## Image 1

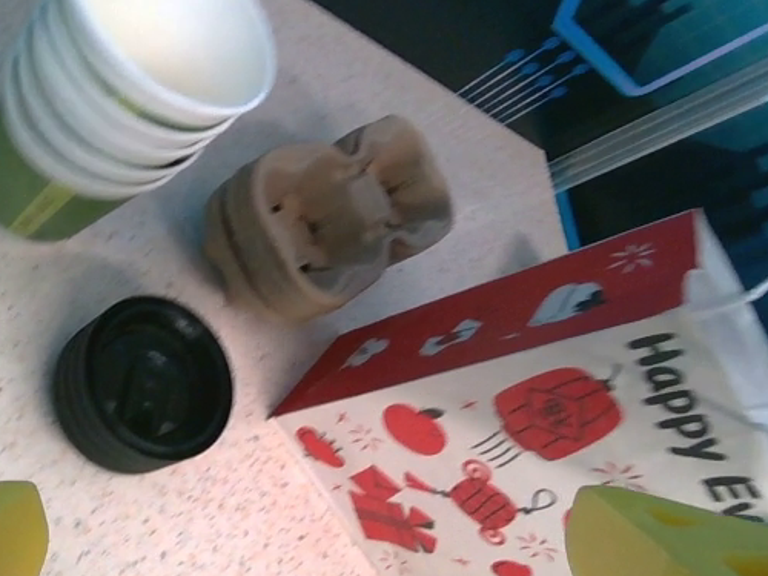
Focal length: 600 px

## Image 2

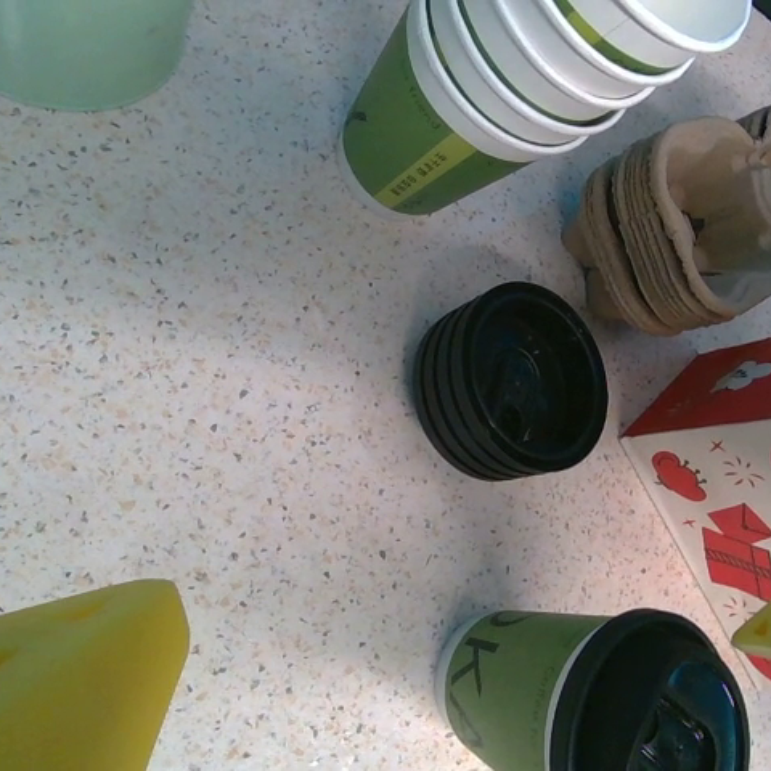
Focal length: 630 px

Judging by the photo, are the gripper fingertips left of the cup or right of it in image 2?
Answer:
left
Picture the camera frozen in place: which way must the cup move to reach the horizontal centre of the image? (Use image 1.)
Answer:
right
